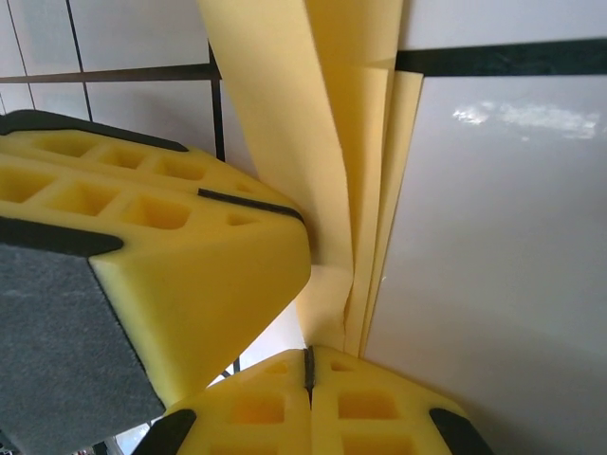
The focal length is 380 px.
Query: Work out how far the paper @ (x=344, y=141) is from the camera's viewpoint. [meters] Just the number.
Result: 0.066
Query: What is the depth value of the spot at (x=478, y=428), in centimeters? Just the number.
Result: 6.8
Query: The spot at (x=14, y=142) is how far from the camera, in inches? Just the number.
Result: 2.9
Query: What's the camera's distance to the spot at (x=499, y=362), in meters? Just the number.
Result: 0.061
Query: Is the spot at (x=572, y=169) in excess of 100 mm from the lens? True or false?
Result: False.
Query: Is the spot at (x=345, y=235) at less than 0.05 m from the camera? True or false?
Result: False.
